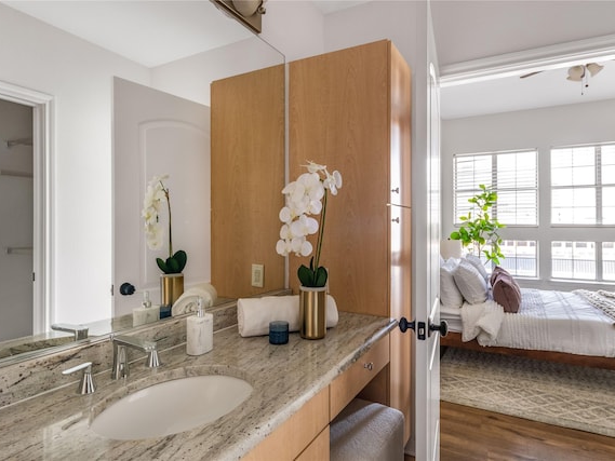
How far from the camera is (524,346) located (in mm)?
3018

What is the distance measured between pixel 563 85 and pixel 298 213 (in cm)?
460

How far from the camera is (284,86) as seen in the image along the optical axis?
195 centimetres

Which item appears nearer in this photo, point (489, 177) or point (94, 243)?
point (94, 243)

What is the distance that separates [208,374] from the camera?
1.07m

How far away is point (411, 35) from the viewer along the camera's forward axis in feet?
6.75

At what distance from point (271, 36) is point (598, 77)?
4.18 meters

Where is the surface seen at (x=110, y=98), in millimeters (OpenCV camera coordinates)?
(-563, -378, 1043)

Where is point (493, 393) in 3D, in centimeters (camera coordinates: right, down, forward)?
(143, 126, 277)

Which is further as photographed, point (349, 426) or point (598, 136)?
point (598, 136)

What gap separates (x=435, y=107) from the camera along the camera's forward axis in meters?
1.68

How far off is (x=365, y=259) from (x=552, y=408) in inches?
78.9

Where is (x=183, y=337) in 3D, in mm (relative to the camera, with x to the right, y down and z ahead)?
(-439, 378, 1285)

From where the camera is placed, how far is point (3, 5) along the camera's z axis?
0.82m

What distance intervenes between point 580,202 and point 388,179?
4.78 m

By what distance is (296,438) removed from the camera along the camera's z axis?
88 cm

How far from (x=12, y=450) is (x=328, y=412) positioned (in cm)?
72

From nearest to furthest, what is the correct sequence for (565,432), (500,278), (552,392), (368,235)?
(368,235)
(565,432)
(552,392)
(500,278)

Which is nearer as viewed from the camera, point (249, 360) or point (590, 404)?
point (249, 360)

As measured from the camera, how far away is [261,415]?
785mm

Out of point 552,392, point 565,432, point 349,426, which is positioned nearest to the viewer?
point 349,426

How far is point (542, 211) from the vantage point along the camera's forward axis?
518 centimetres

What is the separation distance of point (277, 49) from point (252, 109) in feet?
1.30
